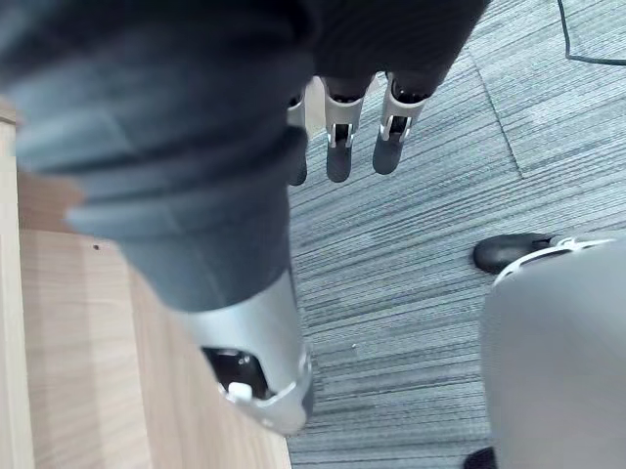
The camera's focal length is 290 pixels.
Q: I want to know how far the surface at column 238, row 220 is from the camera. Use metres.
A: About 0.061 m.
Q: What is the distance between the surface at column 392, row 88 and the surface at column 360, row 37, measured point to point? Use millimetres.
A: I'd say 58 mm.
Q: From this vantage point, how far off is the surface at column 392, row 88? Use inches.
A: It's about 4.8 in away.
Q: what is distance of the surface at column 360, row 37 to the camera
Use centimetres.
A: Approximately 7.1 cm.
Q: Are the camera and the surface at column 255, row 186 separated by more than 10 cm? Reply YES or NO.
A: NO
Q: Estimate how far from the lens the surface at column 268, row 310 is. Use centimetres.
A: 7.4 cm, roughly.
